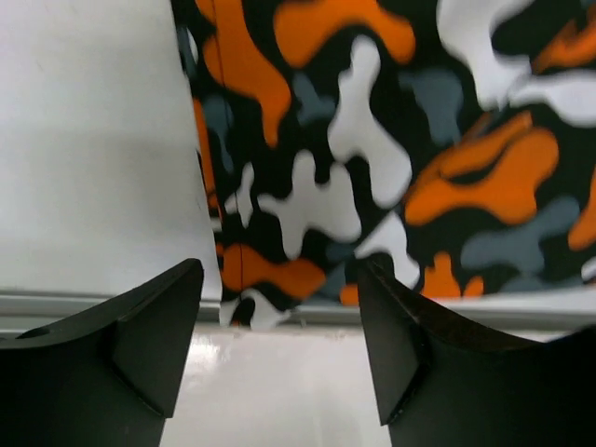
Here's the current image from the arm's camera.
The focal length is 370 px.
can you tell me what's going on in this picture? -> two black gripper fingers are open over a pale surface, with a patterned piece of fabric lying just ahead of them.
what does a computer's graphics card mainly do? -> renders images for the display
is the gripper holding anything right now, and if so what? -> nothing that i can see between its fingers
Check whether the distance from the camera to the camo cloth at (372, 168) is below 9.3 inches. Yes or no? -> Yes.
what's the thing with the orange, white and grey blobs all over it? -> it looks like a piece of cloth with a camo pattern.
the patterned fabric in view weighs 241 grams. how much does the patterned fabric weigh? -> the patterned fabric weighs 241 grams.
